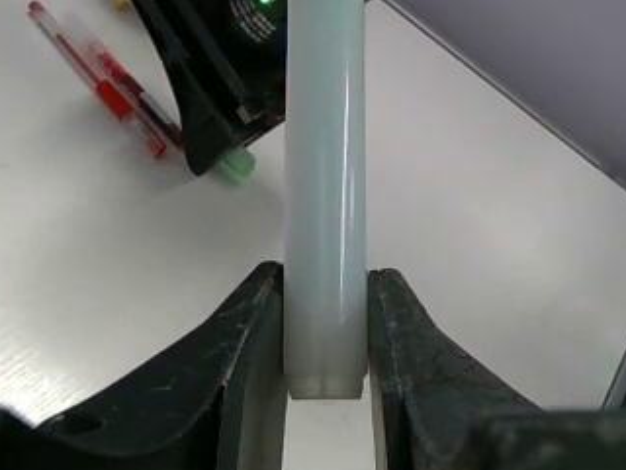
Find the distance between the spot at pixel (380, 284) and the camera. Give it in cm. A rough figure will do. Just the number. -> 13
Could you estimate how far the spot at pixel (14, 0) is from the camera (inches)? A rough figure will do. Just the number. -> 20
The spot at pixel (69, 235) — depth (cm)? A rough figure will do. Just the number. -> 41
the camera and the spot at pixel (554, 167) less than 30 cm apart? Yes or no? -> No
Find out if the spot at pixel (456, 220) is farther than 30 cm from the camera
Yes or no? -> Yes
